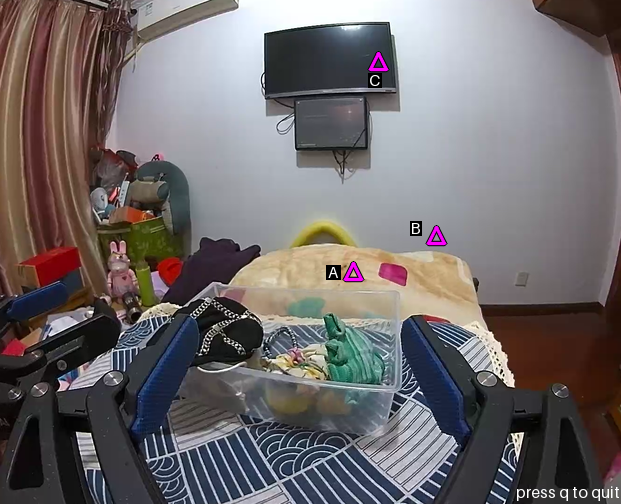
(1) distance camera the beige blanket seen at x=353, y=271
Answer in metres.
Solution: roughly 0.81 m
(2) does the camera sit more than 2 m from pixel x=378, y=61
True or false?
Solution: false
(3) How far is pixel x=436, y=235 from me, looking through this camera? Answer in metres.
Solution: roughly 1.53 m
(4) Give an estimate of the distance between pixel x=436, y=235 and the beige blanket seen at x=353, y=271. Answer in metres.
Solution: roughly 0.94 m
